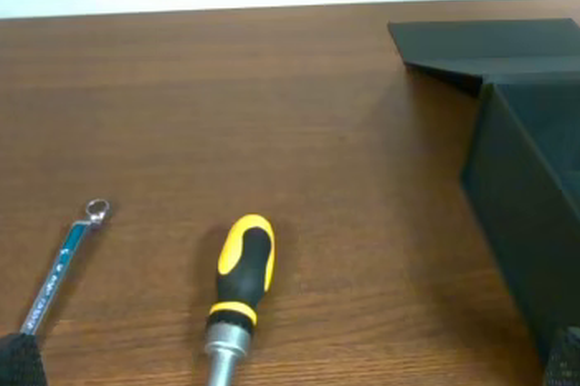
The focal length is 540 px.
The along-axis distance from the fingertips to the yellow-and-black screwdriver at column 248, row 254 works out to 17 centimeters.
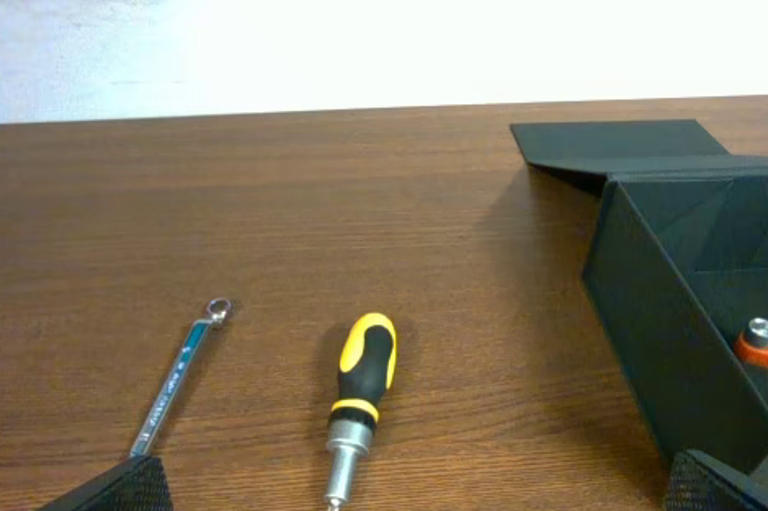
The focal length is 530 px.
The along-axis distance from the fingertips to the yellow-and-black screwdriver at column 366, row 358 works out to 17 centimeters.
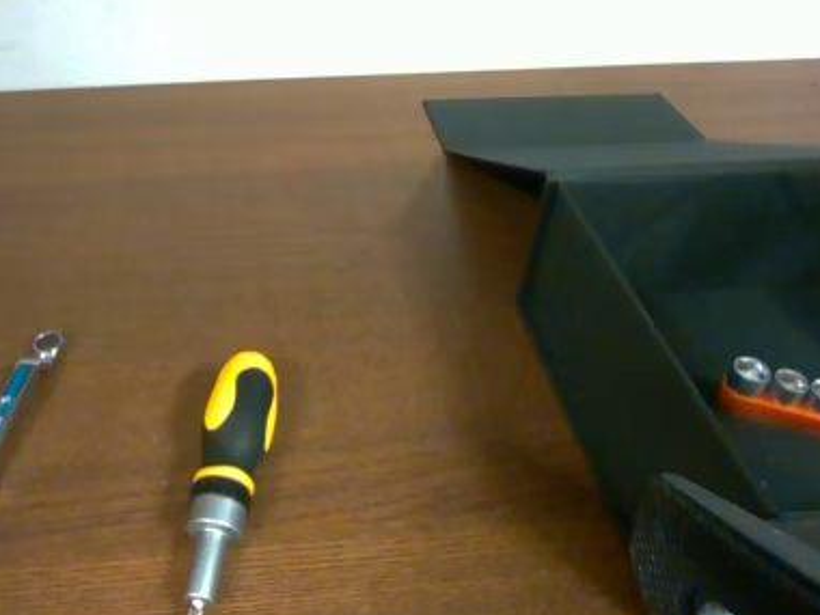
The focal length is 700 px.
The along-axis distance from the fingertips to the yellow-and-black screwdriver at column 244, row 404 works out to 17 centimeters.
